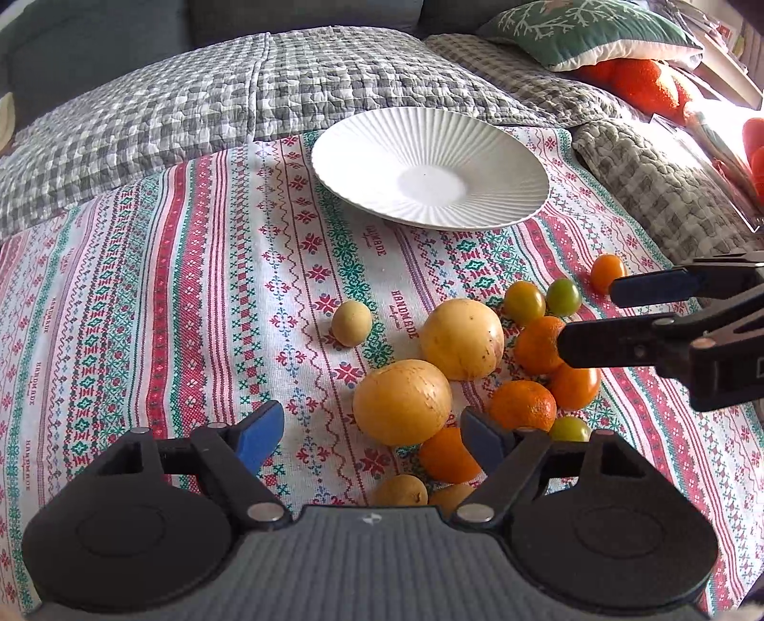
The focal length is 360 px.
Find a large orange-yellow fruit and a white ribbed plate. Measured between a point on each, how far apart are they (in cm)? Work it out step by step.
Large orange-yellow fruit: at (401, 404), depth ≈ 16.0 cm
White ribbed plate: at (420, 166), depth ≈ 32.9 cm
Gap in the image plane ≈ 19.8 cm
Depth gap = 32.9 − 16.0 = 16.9 cm
Total distance = √(gap in the image plane² + depth gap²) = √(19.8² + 16.9²) = 26.0 cm
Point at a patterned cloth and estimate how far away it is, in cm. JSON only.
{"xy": [181, 298], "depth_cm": 23.2}
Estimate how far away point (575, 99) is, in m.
0.37
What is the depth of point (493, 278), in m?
0.26
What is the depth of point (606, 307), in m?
0.24
